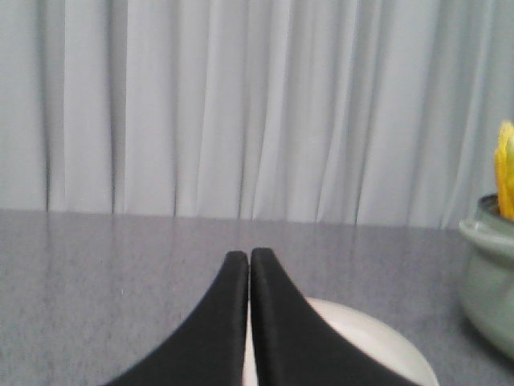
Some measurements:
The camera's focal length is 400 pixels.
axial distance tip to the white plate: 0.198 meters
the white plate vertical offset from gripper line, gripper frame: 0.215 meters down
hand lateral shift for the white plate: 0.121 meters right
